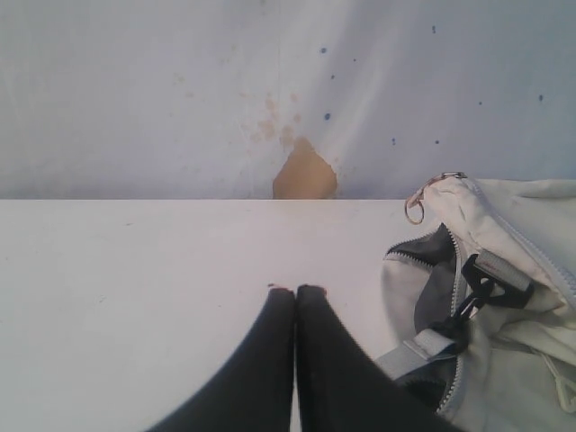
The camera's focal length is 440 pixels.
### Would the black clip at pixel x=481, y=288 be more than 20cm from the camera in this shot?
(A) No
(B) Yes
B

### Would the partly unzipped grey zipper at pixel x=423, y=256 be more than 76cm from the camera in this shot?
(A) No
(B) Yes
A

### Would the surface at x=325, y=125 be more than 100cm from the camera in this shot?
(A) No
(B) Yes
A

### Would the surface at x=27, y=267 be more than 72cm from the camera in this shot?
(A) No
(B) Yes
A

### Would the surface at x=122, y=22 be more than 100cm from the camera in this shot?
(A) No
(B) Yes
A

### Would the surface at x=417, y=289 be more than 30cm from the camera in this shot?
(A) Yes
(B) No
A

